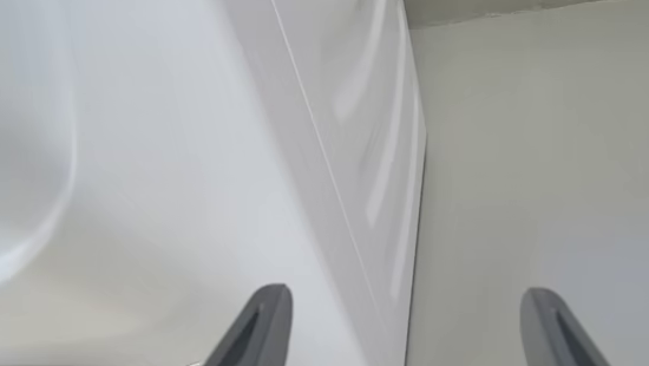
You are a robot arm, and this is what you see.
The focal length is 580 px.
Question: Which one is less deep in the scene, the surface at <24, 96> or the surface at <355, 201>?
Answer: The surface at <24, 96>

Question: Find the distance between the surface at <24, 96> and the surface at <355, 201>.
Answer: About 0.196 meters

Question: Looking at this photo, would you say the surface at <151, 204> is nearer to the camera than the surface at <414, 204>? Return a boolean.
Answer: True

